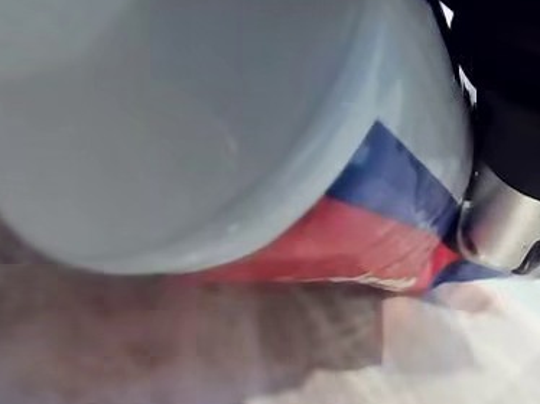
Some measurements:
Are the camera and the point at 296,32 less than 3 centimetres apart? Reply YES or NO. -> NO
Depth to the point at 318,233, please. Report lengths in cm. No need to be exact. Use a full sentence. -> By my estimate, the point at 318,233 is 7 centimetres from the camera.
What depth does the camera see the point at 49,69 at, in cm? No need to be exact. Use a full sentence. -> Relative to the camera, the point at 49,69 sits at a depth of 6 centimetres.
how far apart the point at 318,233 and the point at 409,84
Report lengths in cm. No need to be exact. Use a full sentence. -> The real-world distance between the point at 318,233 and the point at 409,84 is approximately 3 centimetres.
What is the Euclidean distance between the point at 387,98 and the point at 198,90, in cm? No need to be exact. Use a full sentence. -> The real-world distance between the point at 387,98 and the point at 198,90 is approximately 2 centimetres.
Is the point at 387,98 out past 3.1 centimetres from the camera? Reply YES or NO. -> YES
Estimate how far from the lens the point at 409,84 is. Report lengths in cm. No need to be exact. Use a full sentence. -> From the lens, the point at 409,84 is about 6 centimetres away.
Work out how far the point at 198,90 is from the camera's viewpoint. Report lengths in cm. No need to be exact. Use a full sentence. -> The camera's distance to the point at 198,90 comes out to 5 centimetres.
